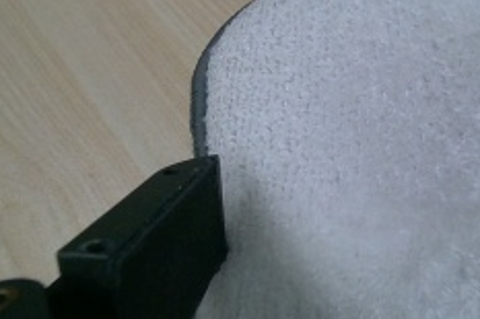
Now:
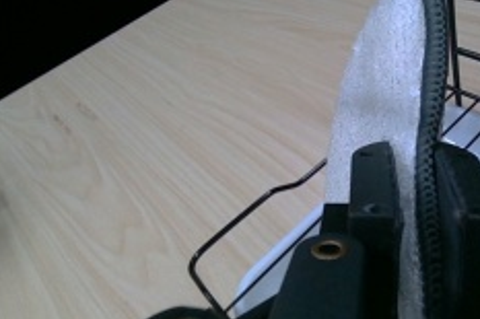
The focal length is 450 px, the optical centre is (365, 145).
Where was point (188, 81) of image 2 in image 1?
out of view
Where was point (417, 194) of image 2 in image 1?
on the gripper
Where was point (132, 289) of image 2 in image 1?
out of view
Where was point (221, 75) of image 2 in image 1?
out of view
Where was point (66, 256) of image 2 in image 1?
out of view
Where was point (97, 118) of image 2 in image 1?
out of view
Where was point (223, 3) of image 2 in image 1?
out of view
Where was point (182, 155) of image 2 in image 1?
out of view
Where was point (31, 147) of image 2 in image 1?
out of view
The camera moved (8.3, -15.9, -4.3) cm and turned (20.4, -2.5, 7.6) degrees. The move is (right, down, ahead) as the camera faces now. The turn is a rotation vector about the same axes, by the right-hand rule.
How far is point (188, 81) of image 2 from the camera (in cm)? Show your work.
Match in image 1: out of view, so can't triangulate
Depth ≈ 43.6 cm
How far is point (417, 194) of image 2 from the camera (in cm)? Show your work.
Match in image 1: it moves with the camera, so can't triangulate
Depth ≈ 9.2 cm
